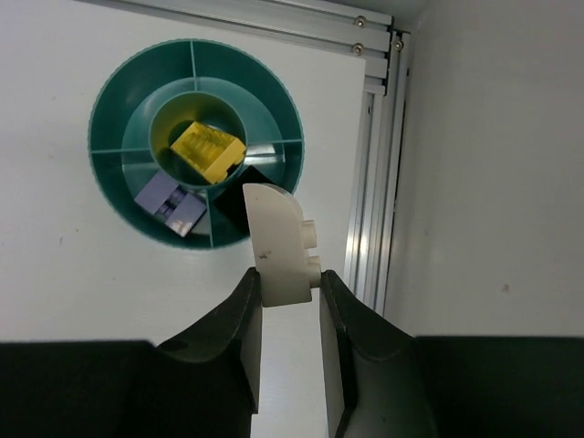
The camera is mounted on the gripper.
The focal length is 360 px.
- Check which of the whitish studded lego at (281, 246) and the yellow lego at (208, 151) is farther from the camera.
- I'd go with the yellow lego.
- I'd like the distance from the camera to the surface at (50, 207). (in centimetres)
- The depth is 31.8 centimetres.
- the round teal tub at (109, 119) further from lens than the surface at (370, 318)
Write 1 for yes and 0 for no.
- 1
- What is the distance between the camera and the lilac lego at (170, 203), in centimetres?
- It's roughly 28.7 centimetres from the lens.
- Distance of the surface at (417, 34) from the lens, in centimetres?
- 39.2 centimetres or so.
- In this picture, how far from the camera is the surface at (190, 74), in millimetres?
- Looks like 302 millimetres.
